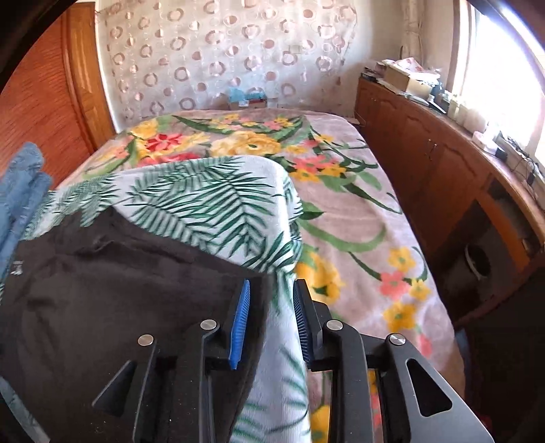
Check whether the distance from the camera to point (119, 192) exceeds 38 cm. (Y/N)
N.
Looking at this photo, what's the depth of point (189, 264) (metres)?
0.165 m.
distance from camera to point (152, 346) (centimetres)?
6.4 cm.
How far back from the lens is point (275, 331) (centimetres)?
13.3 cm.
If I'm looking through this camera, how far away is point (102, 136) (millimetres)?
1362 mm.
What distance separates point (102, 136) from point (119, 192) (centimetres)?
196.9 cm.
